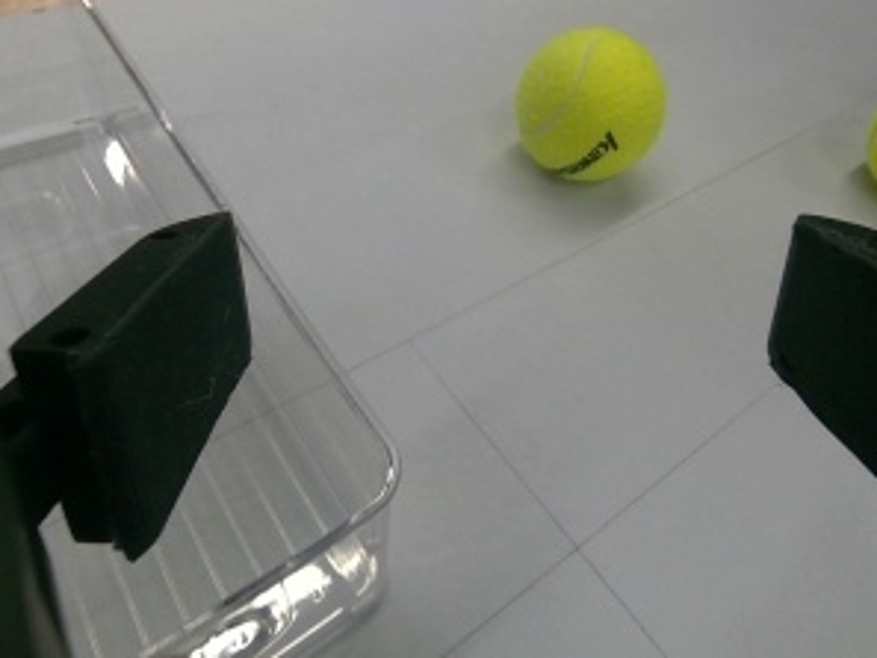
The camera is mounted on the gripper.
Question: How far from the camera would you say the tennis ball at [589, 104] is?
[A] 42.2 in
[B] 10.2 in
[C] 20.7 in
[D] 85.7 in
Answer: [B]

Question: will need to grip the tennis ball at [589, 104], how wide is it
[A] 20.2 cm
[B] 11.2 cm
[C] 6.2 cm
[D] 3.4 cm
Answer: [C]

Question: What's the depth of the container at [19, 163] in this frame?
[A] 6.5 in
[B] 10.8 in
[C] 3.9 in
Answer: [B]

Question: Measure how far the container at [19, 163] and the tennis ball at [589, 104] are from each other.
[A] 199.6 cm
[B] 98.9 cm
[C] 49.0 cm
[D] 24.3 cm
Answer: [D]

